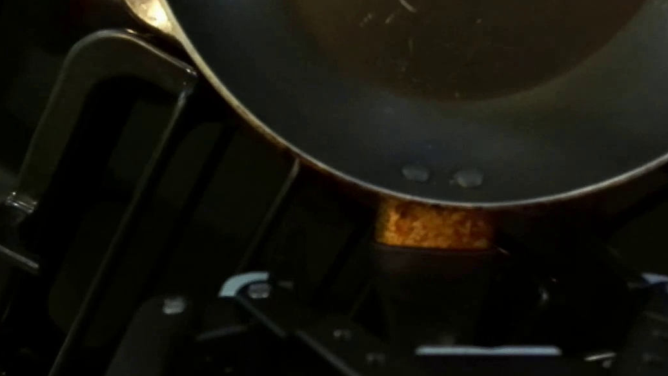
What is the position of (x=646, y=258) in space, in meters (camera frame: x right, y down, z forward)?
(0.147, 0.033, 0.220)

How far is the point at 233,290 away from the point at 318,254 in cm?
11.4

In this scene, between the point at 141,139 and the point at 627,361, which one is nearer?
the point at 627,361

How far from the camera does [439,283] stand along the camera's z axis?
0.501 feet

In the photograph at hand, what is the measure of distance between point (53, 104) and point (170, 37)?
0.060 m

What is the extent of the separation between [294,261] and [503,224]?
12.3cm

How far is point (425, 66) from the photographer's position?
0.191 meters

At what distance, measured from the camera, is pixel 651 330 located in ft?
0.306

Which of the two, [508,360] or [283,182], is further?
[283,182]

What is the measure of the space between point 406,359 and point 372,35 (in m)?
0.142

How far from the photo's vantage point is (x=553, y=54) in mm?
184

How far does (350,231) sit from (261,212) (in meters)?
0.045

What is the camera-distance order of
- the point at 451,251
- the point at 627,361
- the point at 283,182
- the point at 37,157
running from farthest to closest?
1. the point at 37,157
2. the point at 283,182
3. the point at 451,251
4. the point at 627,361

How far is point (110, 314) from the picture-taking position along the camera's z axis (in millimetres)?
250

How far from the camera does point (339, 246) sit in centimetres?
22.7

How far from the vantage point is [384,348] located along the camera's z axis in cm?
8.8

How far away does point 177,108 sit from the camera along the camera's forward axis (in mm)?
185

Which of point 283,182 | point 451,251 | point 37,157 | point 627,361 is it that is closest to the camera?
point 627,361

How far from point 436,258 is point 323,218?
0.074m

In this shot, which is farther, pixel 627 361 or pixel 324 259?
pixel 324 259

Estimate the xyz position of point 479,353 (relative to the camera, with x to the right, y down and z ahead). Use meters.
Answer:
(0.030, 0.034, 0.096)

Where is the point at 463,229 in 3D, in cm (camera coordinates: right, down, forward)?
(4.5, 1.5, 16.4)

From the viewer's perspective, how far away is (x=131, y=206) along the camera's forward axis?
0.191 meters
